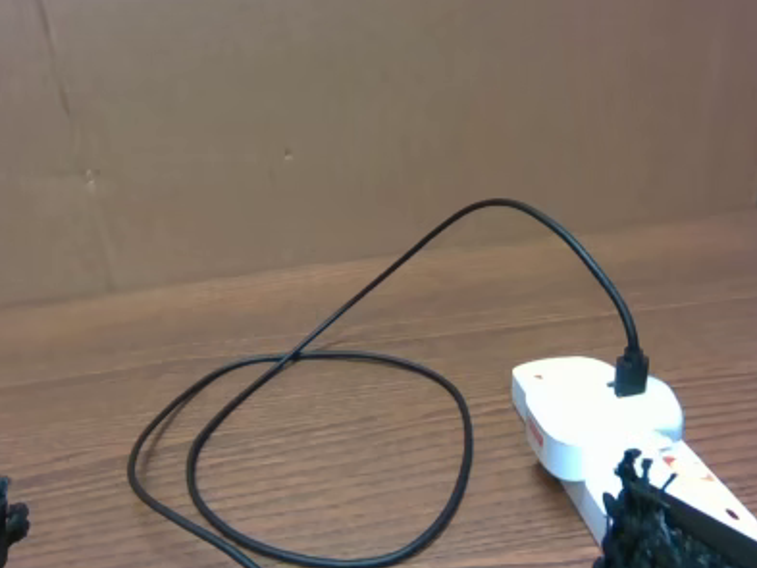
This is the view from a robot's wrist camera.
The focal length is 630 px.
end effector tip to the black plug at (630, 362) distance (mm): 254
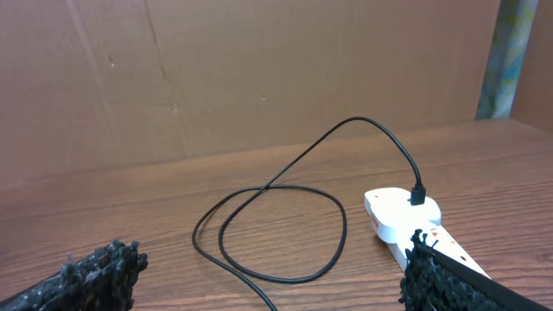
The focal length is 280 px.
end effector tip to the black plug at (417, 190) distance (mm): 254
